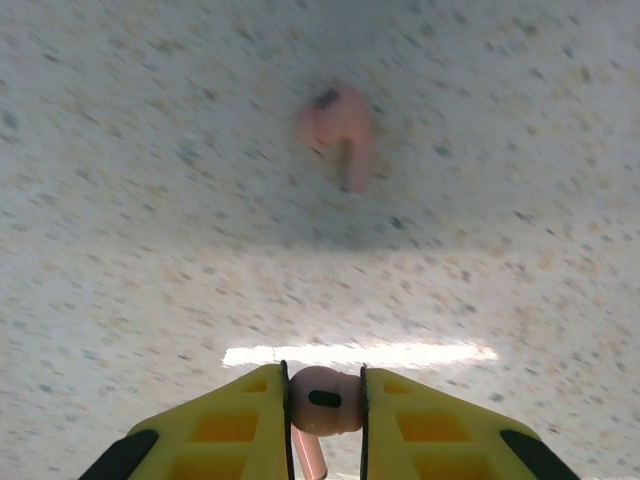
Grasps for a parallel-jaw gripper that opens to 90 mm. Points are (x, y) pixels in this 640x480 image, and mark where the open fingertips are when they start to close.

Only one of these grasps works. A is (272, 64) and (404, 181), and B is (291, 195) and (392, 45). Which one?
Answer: B

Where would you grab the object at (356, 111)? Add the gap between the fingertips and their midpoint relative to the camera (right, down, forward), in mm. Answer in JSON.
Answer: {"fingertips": [[304, 173], [375, 70]], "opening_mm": 37, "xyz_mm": [5, -37, 119]}

